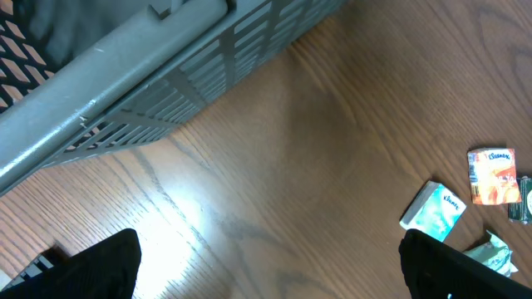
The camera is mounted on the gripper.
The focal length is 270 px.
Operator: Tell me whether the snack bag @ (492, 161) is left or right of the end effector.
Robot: right
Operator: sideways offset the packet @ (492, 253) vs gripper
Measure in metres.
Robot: right by 0.300 metres
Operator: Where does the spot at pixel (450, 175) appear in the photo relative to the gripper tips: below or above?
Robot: above
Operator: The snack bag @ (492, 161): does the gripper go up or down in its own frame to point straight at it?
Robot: down
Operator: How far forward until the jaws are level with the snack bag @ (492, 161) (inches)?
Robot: approx. 9.5 inches
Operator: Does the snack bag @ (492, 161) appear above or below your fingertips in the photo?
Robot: above
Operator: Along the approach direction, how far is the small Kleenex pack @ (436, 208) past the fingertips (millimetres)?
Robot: approx. 208 millimetres
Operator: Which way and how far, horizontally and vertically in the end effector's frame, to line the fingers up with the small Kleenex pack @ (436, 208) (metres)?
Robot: right by 0.219 metres; down by 0.149 metres
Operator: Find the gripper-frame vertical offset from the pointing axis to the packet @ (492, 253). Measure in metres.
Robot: down by 0.209 metres
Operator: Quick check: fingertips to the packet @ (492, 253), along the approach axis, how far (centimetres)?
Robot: approx. 18.9 centimetres
